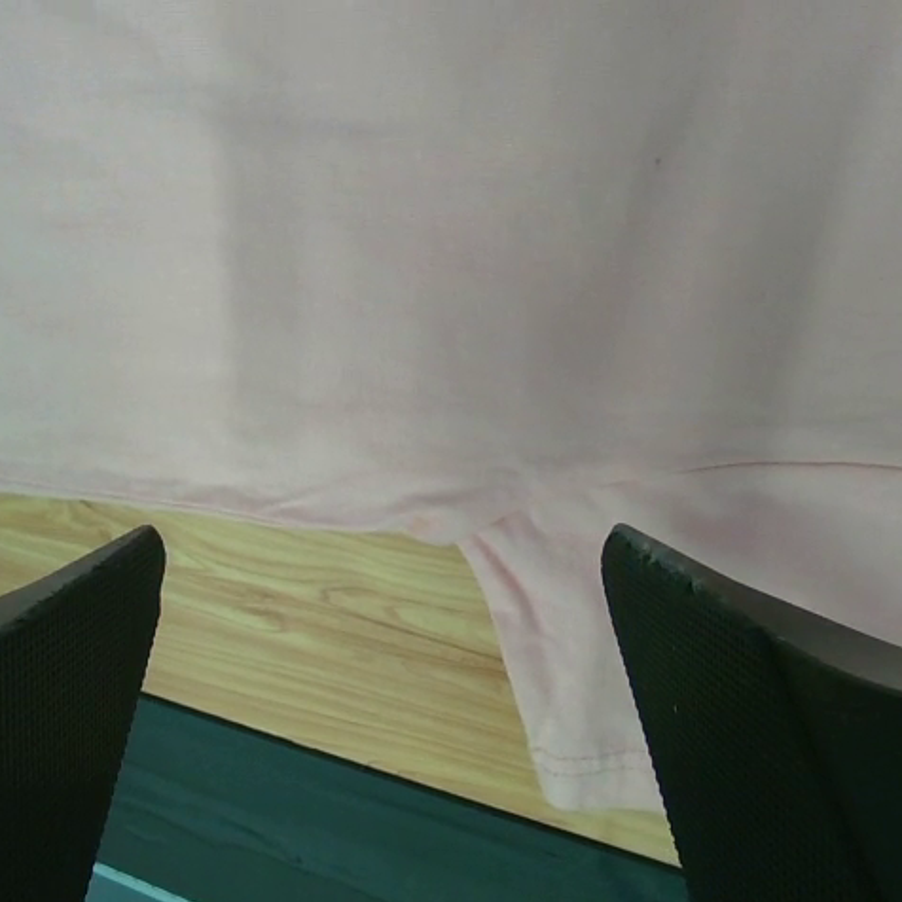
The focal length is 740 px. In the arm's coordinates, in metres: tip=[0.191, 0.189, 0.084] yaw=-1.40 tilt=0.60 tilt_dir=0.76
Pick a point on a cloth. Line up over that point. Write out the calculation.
Cloth: at (501, 279)
Spot straight below the gripper: (474, 436)
Gap right in the picture ≈ 0.006 m
Gap up in the picture ≈ 0.046 m
Picture right, in the arm's axes = (cos(yaw), sin(yaw)) = (cos(-1.40), sin(-1.40)) = (0.170, -0.985)
Picture up, in the arm's axes = (-sin(yaw), cos(yaw)) = (0.985, 0.170)
Move = gap right * picture right + gap up * picture up = 0.006 * (0.170, -0.985) + 0.046 * (0.985, 0.170) = (0.046, 0.002) m
Target = tip + move = (0.191, 0.189) + (0.046, 0.002) = (0.237, 0.191) m
Distance to move = sqrt(0.046^2 + 0.002^2) = 0.046 m
Lined up to begin with (within 0.02 m)? 0.046 >= 0.02, so no
